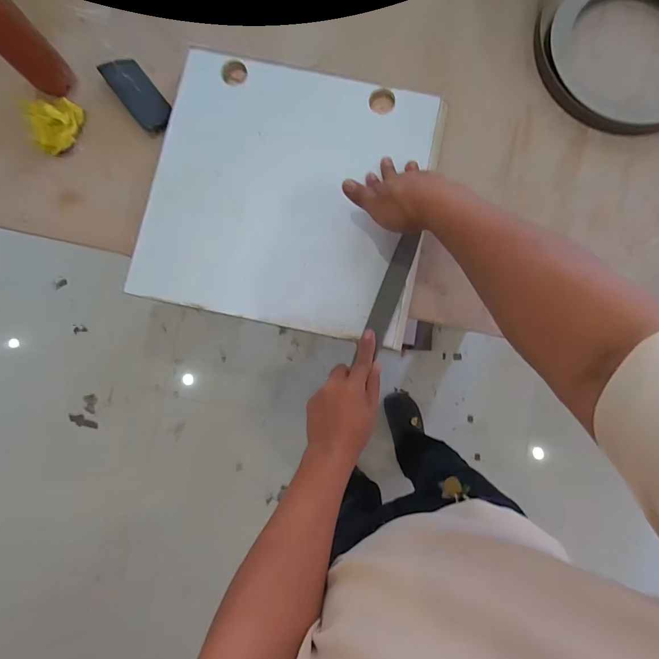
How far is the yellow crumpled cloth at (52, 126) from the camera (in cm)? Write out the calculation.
Edge pixels: (26, 115), (85, 115)
Real size ≈ 8.0 cm
Size in pixels = 85 − 26 = 59 px
Focal length ≈ 390 px
Depth = focal length × real size / size in pixels = 390 × 8.0 / 59 = 52.9 cm
